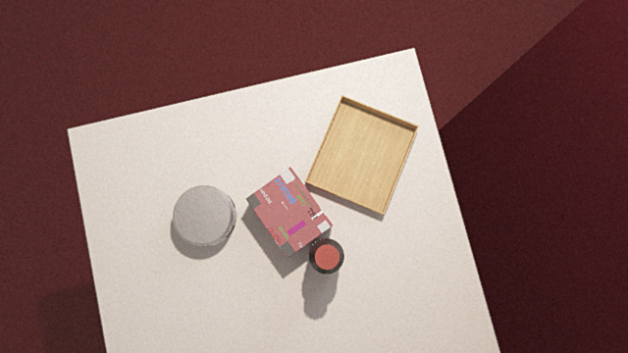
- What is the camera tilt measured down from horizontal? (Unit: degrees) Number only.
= 82
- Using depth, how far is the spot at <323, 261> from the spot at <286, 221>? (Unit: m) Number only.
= 0.09
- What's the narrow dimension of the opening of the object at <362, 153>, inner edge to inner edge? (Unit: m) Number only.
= 0.12
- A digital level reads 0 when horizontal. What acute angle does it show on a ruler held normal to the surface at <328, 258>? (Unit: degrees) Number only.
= 90
